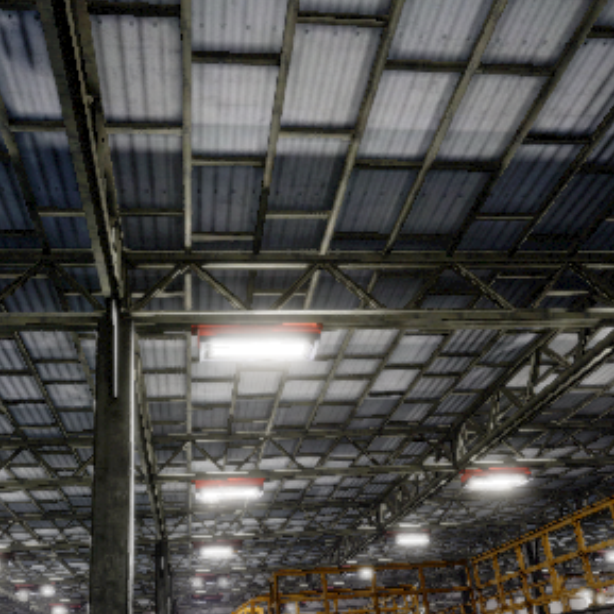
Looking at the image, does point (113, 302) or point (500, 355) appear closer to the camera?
point (113, 302)

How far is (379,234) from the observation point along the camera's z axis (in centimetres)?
970

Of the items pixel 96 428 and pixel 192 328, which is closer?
pixel 96 428

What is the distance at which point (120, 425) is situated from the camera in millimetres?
7983

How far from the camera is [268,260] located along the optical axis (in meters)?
9.71

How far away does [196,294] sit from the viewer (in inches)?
418

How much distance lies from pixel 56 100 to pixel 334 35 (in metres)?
2.87

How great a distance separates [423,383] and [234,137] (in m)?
8.37

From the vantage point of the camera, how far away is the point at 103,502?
7487mm

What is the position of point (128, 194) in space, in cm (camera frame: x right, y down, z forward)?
(-221, -132, 848)

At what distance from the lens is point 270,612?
1377 cm

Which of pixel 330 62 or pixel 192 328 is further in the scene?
pixel 192 328

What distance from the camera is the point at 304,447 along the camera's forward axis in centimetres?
1778

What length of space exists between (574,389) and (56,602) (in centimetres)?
2967

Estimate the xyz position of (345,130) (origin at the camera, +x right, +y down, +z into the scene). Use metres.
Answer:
(0.40, -1.90, 7.94)

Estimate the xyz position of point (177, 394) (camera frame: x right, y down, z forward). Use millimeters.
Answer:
(-2734, 1886, 13932)

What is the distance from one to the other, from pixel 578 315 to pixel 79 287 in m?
7.06

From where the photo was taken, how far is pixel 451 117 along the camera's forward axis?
7.88 metres

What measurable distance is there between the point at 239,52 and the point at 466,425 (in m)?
11.9

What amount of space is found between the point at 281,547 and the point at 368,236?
23298 mm

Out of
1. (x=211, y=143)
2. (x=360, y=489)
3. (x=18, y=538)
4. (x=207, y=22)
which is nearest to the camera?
(x=207, y=22)

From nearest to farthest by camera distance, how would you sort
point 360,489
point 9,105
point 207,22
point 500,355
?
point 207,22, point 9,105, point 500,355, point 360,489

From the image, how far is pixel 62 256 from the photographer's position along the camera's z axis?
9.27m
